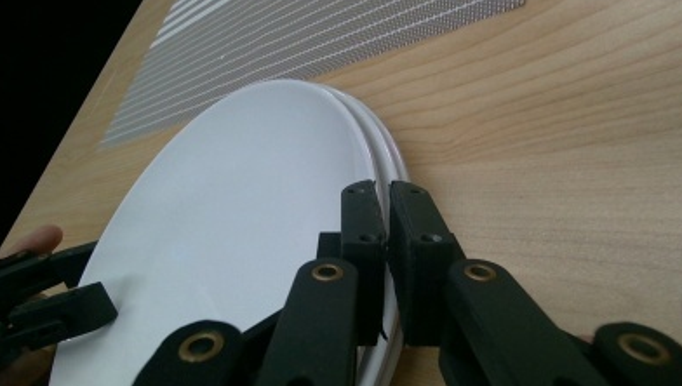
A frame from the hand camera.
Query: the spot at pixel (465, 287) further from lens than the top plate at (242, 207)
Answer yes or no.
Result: no
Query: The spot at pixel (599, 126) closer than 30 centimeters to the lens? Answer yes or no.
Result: yes
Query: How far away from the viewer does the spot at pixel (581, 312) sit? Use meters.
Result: 0.101 meters
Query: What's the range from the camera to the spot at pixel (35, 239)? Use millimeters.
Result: 257 millimeters
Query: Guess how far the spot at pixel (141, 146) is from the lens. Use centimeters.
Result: 35.7 centimeters
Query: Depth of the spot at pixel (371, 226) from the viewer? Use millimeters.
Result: 82 millimeters
